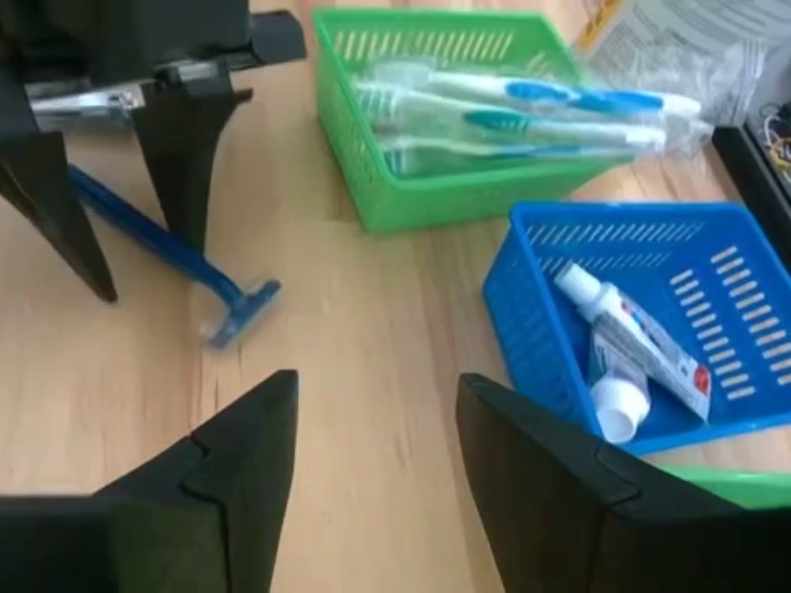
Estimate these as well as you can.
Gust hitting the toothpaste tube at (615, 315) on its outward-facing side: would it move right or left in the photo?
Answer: left
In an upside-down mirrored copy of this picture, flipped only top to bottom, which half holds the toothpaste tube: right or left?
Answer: right
